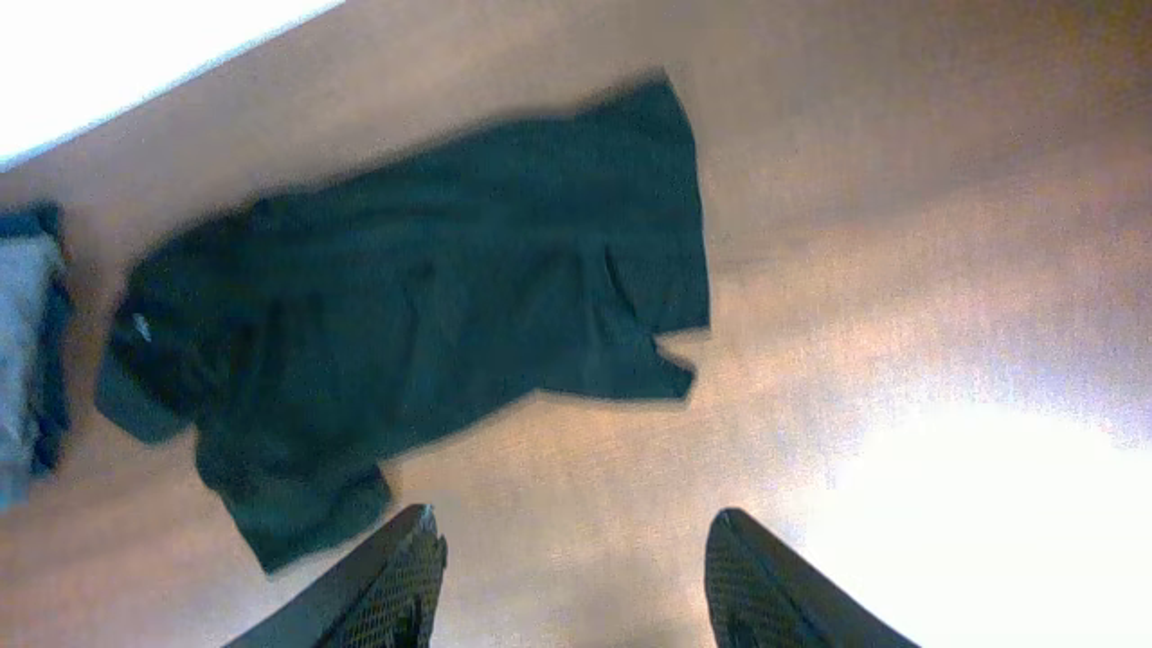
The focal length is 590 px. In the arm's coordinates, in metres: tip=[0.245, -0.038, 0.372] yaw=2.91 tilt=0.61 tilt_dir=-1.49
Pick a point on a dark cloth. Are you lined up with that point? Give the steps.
Dark cloth: at (458, 281)
Going straight down, the gripper lands at: (675, 437)
Gap right in the image ~ -0.185 m
Gap up in the image ~ 0.131 m
Image right, in the arm's axes = (cos(yaw), sin(yaw)) = (cos(2.91), sin(2.91)) = (-0.973, 0.230)
Image up, in the arm's axes = (-sin(yaw), cos(yaw)) = (-0.230, -0.973)
Move = gap right * image right + gap up * image up = -0.185 * (-0.973, 0.230) + 0.131 * (-0.230, -0.973) = (0.150, -0.170) m
Target = tip + move = (0.245, -0.038) + (0.150, -0.170) = (0.395, -0.208) m
Length of the move = sqrt(0.150**2 + (-0.170)**2) = 0.227 m
Lined up (within 0.02 m)? 0.227 >= 0.02, so no
